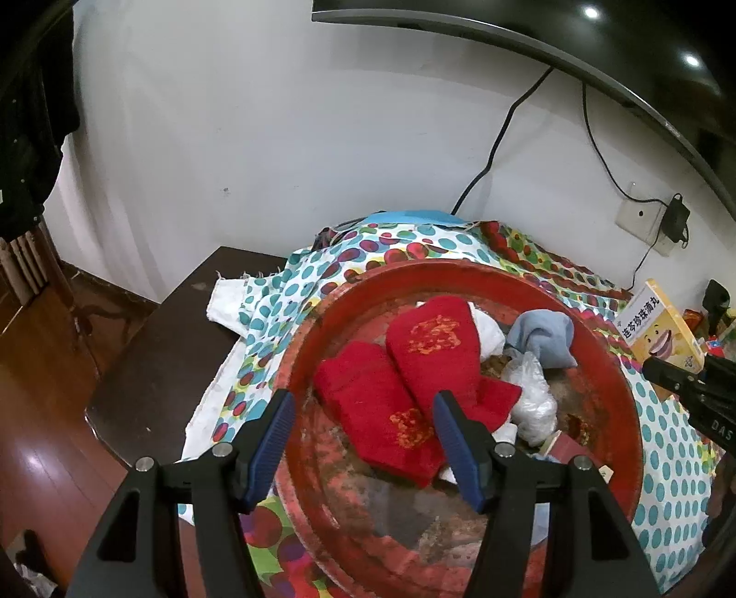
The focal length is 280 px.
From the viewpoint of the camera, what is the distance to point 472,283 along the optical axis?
0.968 ft

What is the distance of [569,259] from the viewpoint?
0.399 metres

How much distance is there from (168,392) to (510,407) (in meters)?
0.423

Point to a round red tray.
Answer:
(612, 368)

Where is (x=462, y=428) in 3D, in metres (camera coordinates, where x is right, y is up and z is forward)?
(0.033, -0.037, 0.086)

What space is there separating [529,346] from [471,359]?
111 millimetres

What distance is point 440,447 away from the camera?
0.494 ft

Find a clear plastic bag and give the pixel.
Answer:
(534,396)

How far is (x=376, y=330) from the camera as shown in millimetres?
259

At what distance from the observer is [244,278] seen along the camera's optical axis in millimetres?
518

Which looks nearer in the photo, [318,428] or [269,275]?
[318,428]

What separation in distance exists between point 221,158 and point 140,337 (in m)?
0.379

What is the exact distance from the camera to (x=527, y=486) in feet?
0.180

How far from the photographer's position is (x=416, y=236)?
1.120 feet

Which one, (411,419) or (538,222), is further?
(538,222)

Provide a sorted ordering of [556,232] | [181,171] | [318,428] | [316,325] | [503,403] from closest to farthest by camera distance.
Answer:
[503,403], [318,428], [316,325], [556,232], [181,171]

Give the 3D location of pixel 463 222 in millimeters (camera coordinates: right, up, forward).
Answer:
(141, 133, 363)

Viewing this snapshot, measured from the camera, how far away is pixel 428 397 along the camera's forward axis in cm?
14.9

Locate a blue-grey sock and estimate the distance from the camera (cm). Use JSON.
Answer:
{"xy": [548, 336], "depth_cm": 21.0}

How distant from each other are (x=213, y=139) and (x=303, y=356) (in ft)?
1.686
